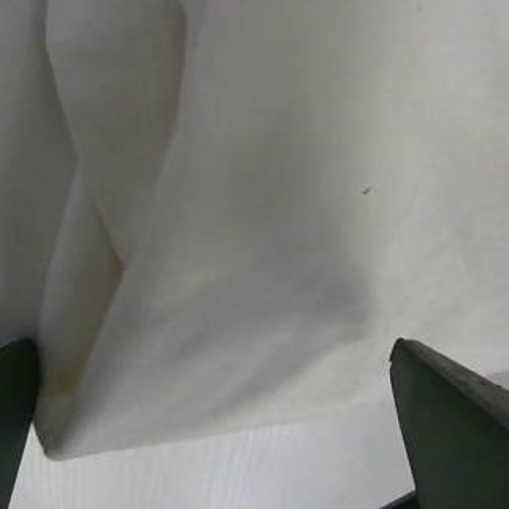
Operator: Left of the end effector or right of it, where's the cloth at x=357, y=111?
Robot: right
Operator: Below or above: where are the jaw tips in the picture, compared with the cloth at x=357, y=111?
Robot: below
